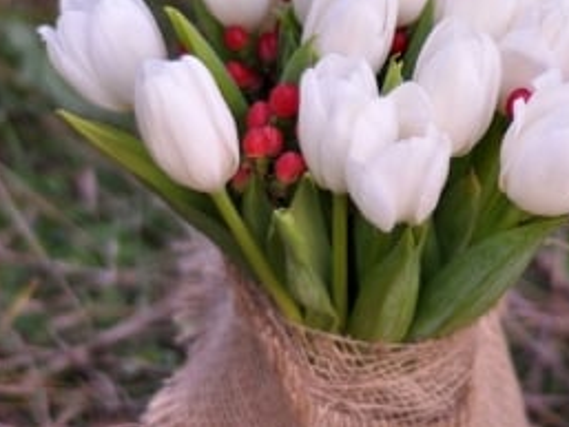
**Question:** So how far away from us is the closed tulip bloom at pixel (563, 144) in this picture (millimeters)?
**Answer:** That's 855 millimeters.

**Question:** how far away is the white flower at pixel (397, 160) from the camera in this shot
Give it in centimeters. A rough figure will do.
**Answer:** About 85 centimeters.

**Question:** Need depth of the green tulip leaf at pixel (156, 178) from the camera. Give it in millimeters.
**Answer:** Maybe 940 millimeters.

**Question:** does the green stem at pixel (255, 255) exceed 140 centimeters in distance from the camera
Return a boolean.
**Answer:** false

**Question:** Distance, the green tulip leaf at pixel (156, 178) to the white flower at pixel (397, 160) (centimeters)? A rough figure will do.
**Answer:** My estimate is 13 centimeters.

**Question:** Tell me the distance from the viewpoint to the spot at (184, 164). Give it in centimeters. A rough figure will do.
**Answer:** Estimated at 88 centimeters.

